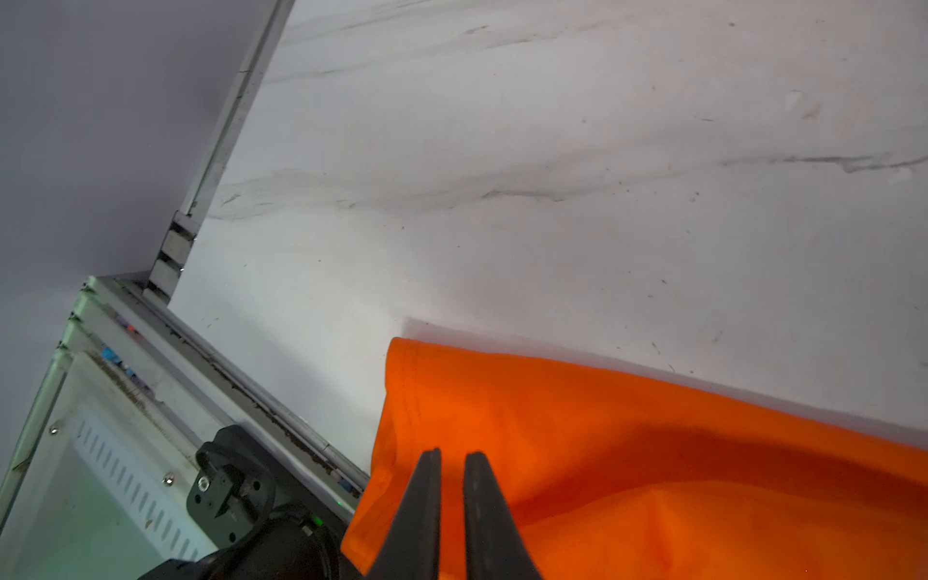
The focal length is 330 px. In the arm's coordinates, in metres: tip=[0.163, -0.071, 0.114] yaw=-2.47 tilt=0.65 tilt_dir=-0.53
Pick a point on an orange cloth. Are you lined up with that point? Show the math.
Orange cloth: at (797, 500)
Spot straight below the gripper: (497, 408)
Gap right in the image ~ 0.118 m
Gap up in the image ~ -0.025 m
Image right, in the arm's axes = (cos(yaw), sin(yaw)) = (cos(-2.47), sin(-2.47)) = (-0.783, -0.622)
Image up, in the arm's axes = (-sin(yaw), cos(yaw)) = (0.622, -0.783)
Move = gap right * image right + gap up * image up = 0.118 * (-0.783, -0.622) + (-0.025) * (0.622, -0.783) = (-0.108, -0.054) m
New position = tip + move = (0.163, -0.071) + (-0.108, -0.054) = (0.055, -0.125) m
Length of the move = sqrt((-0.108)**2 + (-0.054)**2) = 0.121 m
Lined up (within 0.02 m)? 0.121 >= 0.02, so no
